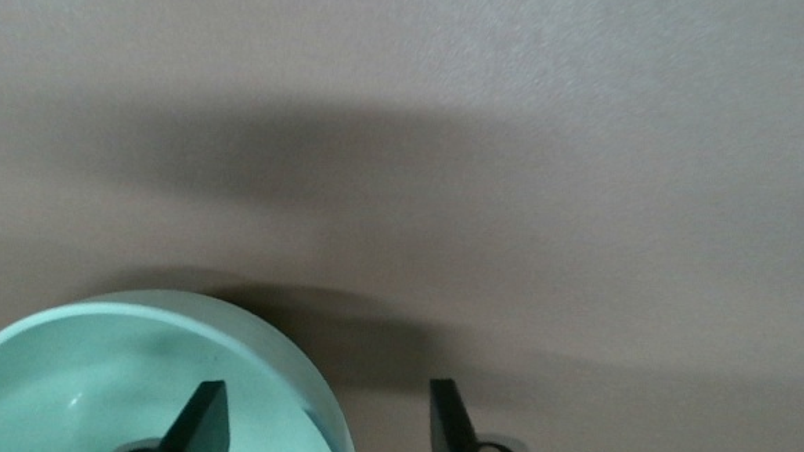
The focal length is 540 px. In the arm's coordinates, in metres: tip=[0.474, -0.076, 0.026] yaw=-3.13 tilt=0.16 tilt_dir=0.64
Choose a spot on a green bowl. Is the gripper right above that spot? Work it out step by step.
Green bowl: at (86, 378)
Spot straight below the gripper: (329, 401)
Error right in the picture ≈ -0.096 m
Error up in the picture ≈ -0.011 m (measured parallel to the ground, though from here the point appears above the landing spot)
Picture right, in the arm's axes = (cos(yaw), sin(yaw)) = (cos(-3.13), sin(-3.13)) = (-1.000, -0.012)
Picture up, in the arm's axes = (-sin(yaw), cos(yaw)) = (0.012, -1.000)
Move = error right × picture right + error up × picture up = -0.096 × (-1.000, -0.012) + (-0.011) × (0.012, -1.000) = (0.096, 0.012) m
Target = tip + move = (0.474, -0.076) + (0.096, 0.012) = (0.570, -0.064) m
Distance to move = √(0.096² + 0.012²) = 0.097 m
Lined up (within 0.02 m)? 0.097 ≥ 0.02, so no
